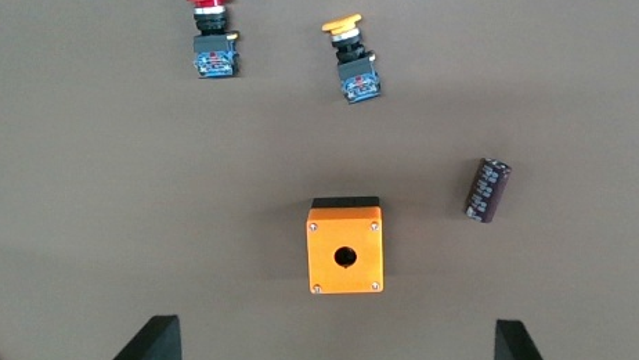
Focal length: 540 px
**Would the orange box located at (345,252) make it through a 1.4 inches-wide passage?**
Nope.

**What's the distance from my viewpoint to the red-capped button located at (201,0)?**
0.493 meters.

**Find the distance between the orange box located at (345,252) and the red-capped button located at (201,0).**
0.280 meters.

